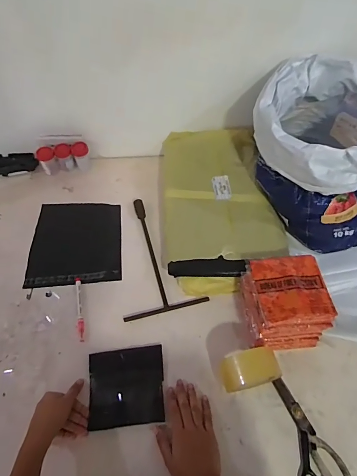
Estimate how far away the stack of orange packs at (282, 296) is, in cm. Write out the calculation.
Endpoints: (241, 303), (333, 303)
Actual span ~ 17.7 cm
Apparent span = 333 - 241 = 92 px
Focal length ~ 330 px
Depth = focal length * actual span / apparent span = 330 * 17.7 / 92 = 63.5 cm
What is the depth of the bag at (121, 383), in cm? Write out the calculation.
Endpoints: (125, 348), (125, 426)
Actual span ~ 14.2 cm
Apparent span = 426 - 348 = 78 px
Depth = focal length * actual span / apparent span = 330 * 14.2 / 78 = 60.1 cm
